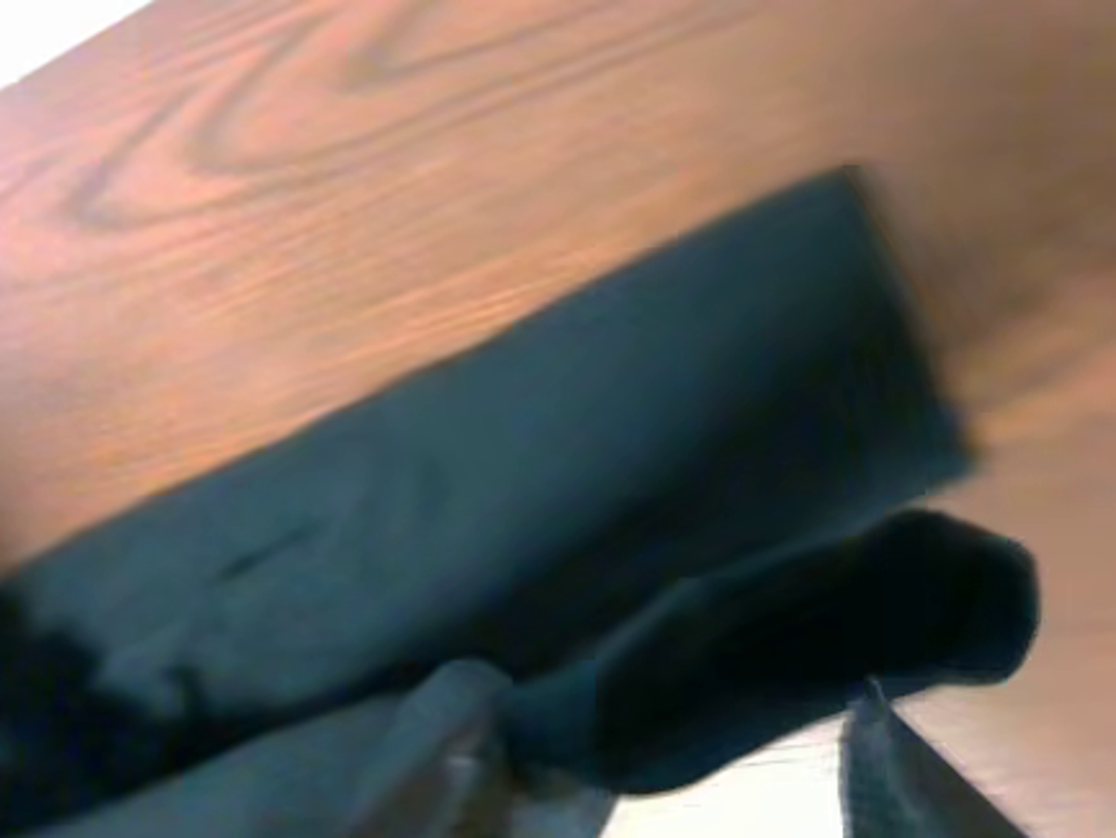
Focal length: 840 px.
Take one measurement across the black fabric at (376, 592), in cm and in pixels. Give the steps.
Physical span ≈ 12.6 cm
Opposite edges: (304, 434), (417, 681)
Span in pixels = √((417 - 304)² + (681 - 434)²) = 272 px
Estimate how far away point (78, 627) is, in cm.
42.1
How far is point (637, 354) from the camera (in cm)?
33.1
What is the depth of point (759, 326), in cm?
31.6
